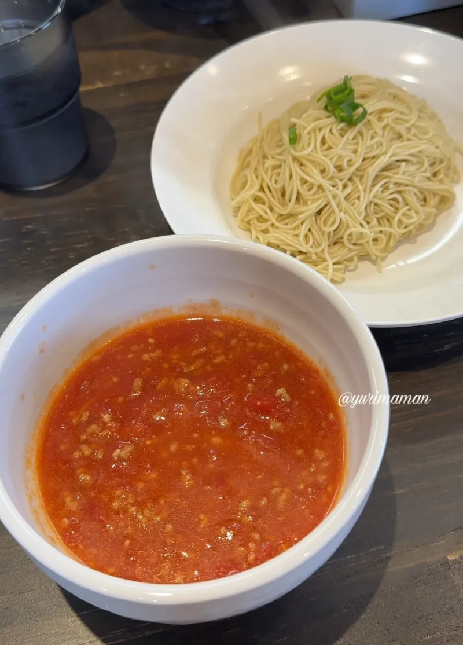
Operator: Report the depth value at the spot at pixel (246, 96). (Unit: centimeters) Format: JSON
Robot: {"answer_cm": 53.9}
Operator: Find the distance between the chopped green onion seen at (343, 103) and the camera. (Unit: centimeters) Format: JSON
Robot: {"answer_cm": 51.9}
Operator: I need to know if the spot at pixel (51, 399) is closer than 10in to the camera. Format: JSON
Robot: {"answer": false}
